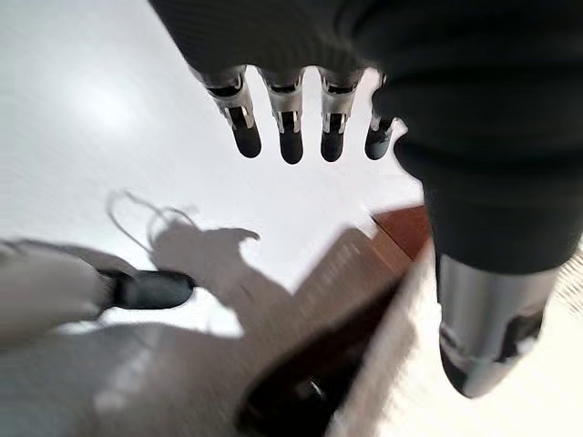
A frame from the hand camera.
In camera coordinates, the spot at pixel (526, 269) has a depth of 0.062 m.
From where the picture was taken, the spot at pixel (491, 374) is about 0.082 m away.
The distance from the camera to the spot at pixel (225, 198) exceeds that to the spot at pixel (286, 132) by 0.361 m.
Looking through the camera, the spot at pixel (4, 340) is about 0.210 m away.
